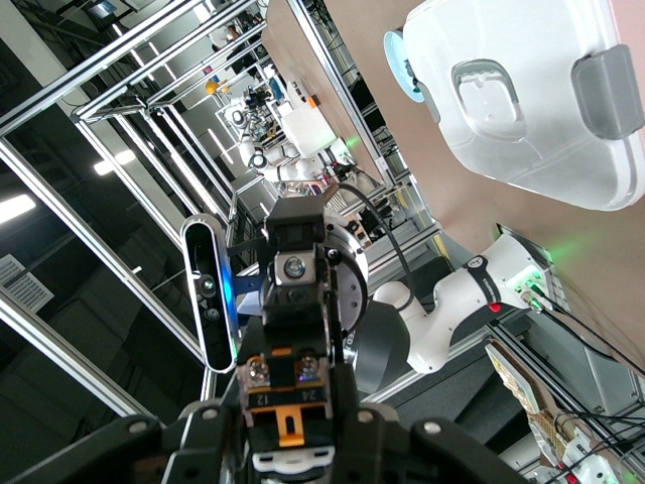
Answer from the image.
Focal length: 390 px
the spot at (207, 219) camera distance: 27.5cm.
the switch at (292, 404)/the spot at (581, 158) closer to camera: The switch at (292, 404).
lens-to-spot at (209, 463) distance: 9.0cm.
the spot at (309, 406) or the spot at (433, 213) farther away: The spot at (433, 213).
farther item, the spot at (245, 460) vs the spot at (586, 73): The spot at (586, 73).
